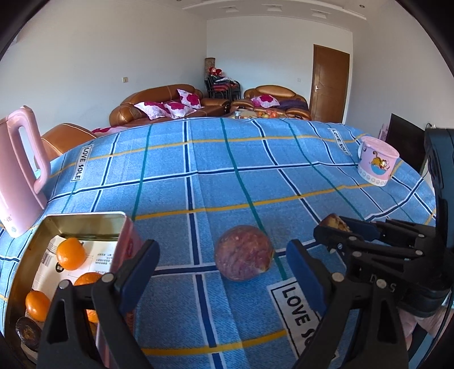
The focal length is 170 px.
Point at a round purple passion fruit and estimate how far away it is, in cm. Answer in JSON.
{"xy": [243, 251], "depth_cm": 12.2}
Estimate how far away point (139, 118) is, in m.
1.890
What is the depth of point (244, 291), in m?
0.133
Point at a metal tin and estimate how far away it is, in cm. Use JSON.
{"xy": [112, 226], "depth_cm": 15.7}
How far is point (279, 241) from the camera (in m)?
0.178
